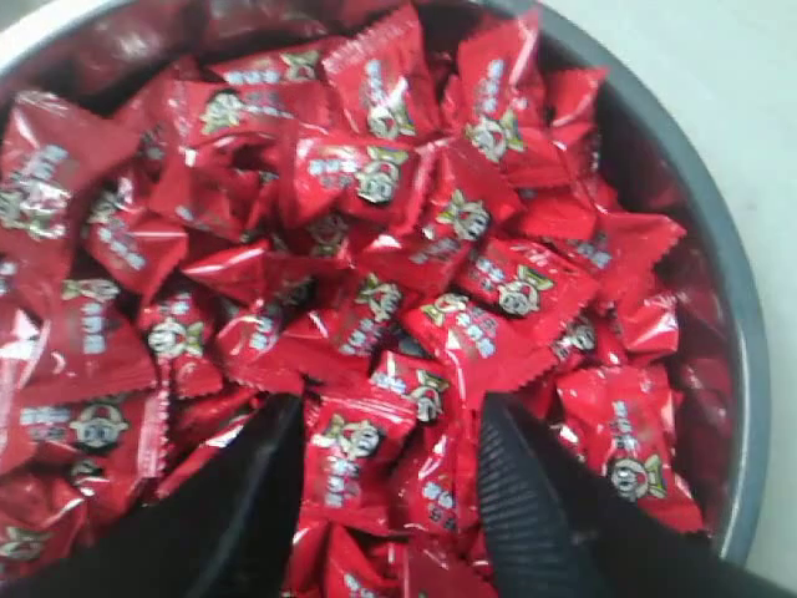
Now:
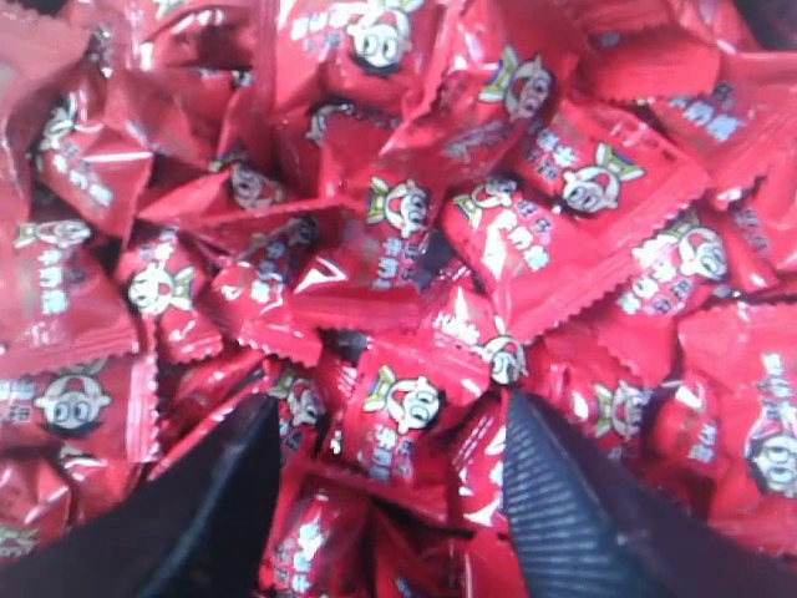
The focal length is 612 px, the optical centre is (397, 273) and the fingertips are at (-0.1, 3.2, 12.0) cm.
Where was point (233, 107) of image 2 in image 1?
[261, 197]
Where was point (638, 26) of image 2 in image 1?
[549, 185]
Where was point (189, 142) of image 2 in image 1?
[227, 220]
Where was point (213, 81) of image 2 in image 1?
[245, 178]
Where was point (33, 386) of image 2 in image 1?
[68, 412]
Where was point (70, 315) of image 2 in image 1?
[105, 356]
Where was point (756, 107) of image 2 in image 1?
[621, 248]
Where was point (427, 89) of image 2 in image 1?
[408, 214]
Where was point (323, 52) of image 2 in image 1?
[337, 190]
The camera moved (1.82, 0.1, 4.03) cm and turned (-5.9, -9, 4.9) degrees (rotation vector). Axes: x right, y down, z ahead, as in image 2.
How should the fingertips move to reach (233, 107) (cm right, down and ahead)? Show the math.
In image 1: (261, 197)
Lens distortion: small
Without the rotation = (261, 197) rotated by (5.9, 9, -4.9) degrees = (349, 142)
Parallax in x = 349 - 233 = 116 px
Pixels from centre = 349 - 397 = -48 px
Depth = (focal length × move right - pixels from centre × move ahead) / parallax = (612 × 1.82 - (-48) × 4.03) / 116 = (1113.84 - (-193.44)) / 116 = 1307.28 / 116 = 11.3 cm
Right of the camera = (x - centre x) × depth / focal length = (233 - 397) × 11.3 / 612 = -3.0 cm
Down from the camera = (y - centre y) × depth / focal length = (107 - 273) × 11.3 / 612 = -3.1 cm
Offset = (right, down, depth) - fingertips = (-3.0, -3.1, 11.3) - (-0.1, 3.2, 12.0) = (-2.9, -6.3, -0.7) cm
Would closing now pinch that exact spot? no
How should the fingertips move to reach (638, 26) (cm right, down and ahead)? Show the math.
In image 1: (549, 185)
Lens distortion: small
Without the rotation = (549, 185) rotated by (5.9, 9, -4.9) degrees = (649, 95)
Parallax in y = 95 - 26 = 69 px
Pixels from centre = 95 - 273 = -178 px
Depth = (focal length × move down - pixels from centre × move ahead) / parallax = (612 × 0.1 - (-178) × 4.03) / 69 = (61.2 - (-717.34)) / 69 = 778.54 / 69 = 11.3 cm
Right of the camera = (x - centre x) × depth / focal length = (638 - 397) × 11.3 / 612 = 4.4 cm
Down from the camera = (y - centre y) × depth / focal length = (26 - 273) × 11.3 / 612 = -4.6 cm
Offset = (right, down, depth) - fingertips = (4.4, -4.6, 11.3) - (-0.1, 3.2, 12.0) = (4.5, -7.8, -0.7) cm
Would closing now pinch that exact spot? no
